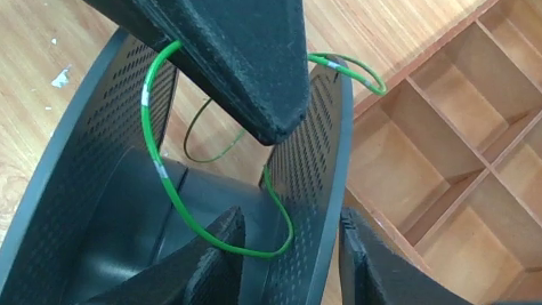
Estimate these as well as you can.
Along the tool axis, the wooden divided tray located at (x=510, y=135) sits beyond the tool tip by 7 inches.
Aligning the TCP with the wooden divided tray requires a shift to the right.
